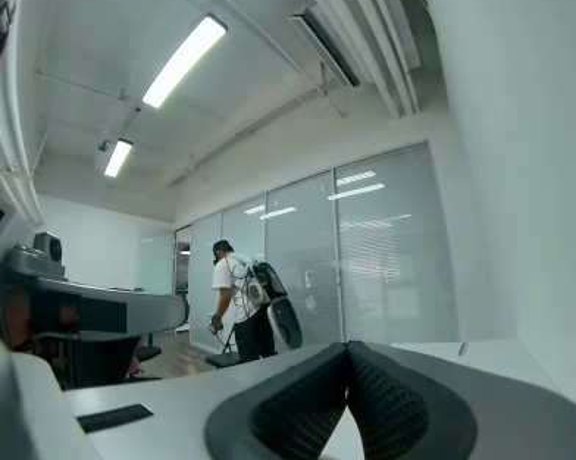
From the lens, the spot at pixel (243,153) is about 3.78 m away.
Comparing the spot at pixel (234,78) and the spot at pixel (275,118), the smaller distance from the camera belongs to the spot at pixel (234,78).
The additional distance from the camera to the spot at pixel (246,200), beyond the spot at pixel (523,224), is 2.96 m.
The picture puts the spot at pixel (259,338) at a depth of 1.86 m.
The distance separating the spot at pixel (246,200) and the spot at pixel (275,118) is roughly 1.36 m.
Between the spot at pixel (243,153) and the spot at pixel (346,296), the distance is 2.90 m.
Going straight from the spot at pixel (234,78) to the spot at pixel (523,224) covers 3.14 m.
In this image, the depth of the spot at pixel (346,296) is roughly 2.12 m.
